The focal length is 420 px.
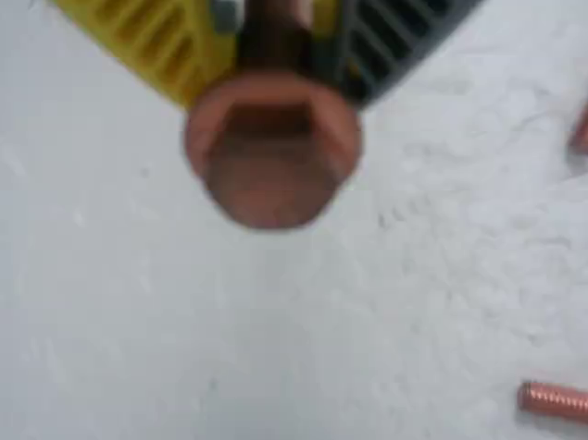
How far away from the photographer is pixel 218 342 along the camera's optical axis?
24.7 centimetres

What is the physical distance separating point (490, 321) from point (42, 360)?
0.860 ft

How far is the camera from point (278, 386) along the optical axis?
0.804 feet

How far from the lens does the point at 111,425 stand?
0.25 meters

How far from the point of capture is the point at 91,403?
247 mm

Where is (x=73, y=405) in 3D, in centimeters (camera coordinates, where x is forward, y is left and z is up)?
(24.7, 13.0, -10.9)

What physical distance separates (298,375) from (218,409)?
0.05m

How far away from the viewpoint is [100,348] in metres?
0.25

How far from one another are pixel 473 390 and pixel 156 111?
24.7cm

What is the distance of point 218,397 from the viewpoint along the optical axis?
0.804ft

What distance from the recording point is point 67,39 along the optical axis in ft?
0.85

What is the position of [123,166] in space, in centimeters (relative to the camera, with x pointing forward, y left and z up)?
(25.6, 10.4, 3.3)

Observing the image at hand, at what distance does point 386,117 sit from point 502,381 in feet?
0.54

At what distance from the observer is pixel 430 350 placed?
9.60 inches
